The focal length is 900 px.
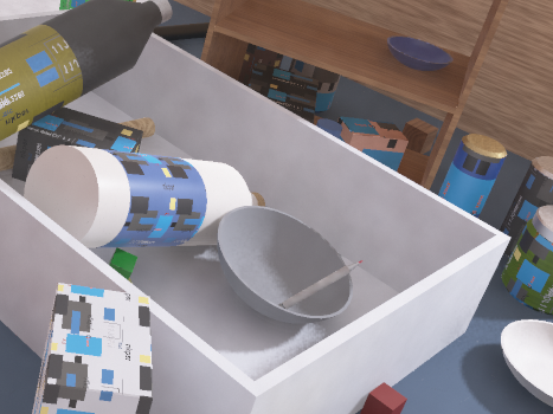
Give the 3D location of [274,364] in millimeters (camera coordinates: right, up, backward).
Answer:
(-3, -143, -816)

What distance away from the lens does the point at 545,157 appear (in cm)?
110.6

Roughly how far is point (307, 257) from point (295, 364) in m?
0.307

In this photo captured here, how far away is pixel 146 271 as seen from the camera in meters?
0.882

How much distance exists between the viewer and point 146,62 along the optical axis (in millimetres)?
1126

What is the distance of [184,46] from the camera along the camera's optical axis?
4.763 ft

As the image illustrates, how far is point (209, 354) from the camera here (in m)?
0.617

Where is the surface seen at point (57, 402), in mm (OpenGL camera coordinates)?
(-126, -113, -509)

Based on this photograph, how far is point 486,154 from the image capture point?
40.97 inches

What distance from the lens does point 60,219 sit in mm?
746

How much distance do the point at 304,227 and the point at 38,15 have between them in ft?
1.402

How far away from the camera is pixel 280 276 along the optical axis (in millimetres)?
921

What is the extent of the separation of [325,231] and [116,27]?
322 mm

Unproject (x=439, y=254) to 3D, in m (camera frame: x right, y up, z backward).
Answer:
(0.166, -0.049, -0.939)

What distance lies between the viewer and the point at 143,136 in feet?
3.645
